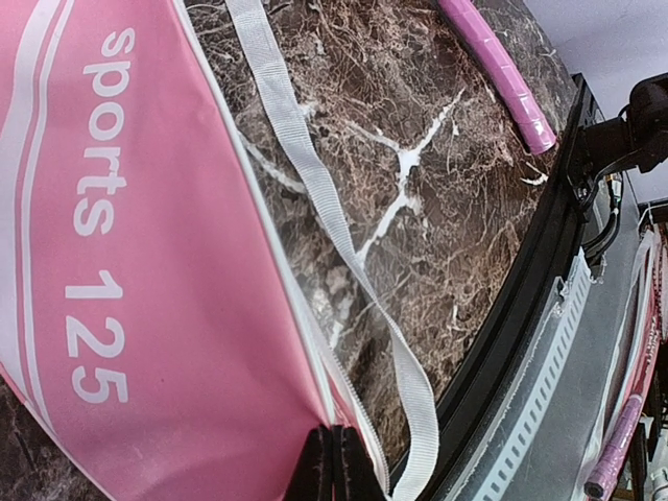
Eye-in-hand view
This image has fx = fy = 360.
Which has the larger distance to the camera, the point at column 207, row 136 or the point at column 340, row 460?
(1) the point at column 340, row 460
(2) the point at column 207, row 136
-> (2)
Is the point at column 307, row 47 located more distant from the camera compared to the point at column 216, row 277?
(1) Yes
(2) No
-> (1)
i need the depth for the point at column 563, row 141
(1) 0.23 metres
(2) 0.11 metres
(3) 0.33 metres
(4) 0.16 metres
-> (3)
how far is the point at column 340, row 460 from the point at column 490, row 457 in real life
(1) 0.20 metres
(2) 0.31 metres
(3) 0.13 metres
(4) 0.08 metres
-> (1)
